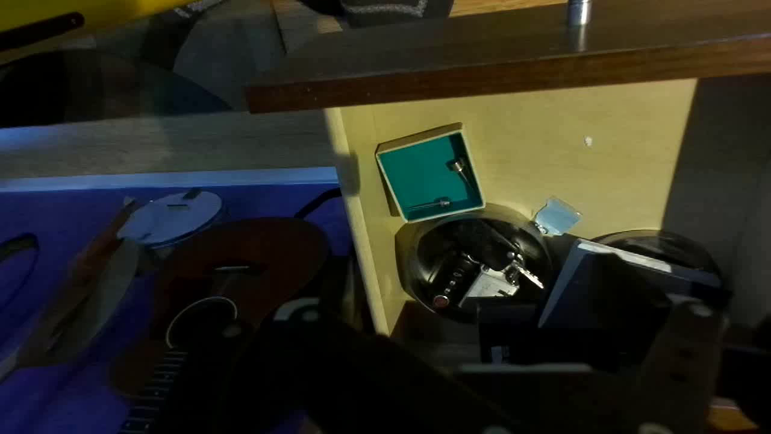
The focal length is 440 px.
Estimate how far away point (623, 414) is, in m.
0.074
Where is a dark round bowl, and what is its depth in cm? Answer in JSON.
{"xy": [422, 259], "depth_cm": 42.0}
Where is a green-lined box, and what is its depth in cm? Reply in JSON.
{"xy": [422, 172], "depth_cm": 36.7}
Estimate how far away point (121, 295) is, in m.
1.029
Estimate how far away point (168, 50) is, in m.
1.580
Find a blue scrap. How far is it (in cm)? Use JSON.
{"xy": [557, 216], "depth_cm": 37.2}
